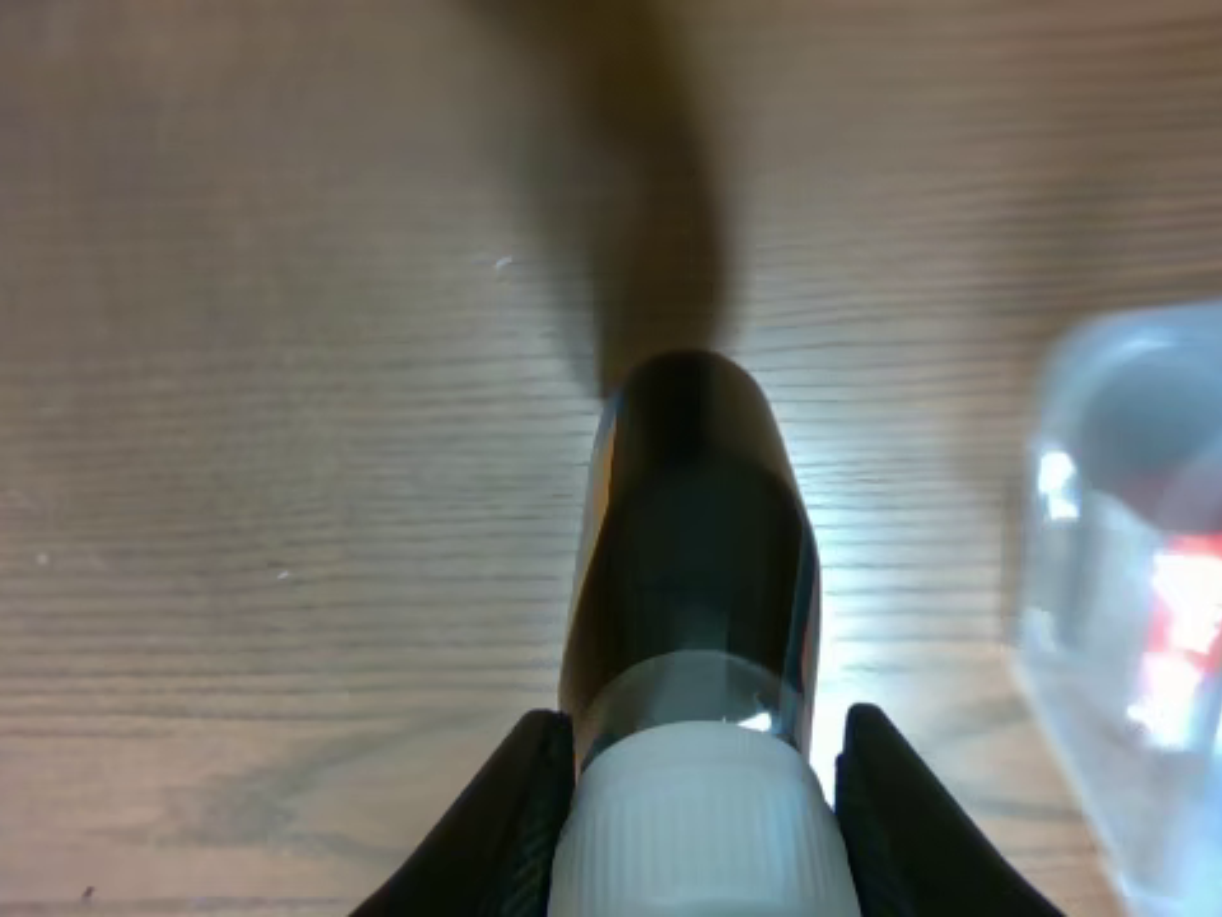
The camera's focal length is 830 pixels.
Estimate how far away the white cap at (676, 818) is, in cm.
7.8
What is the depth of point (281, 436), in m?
0.19
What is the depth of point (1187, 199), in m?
0.18
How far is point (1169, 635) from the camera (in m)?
0.19
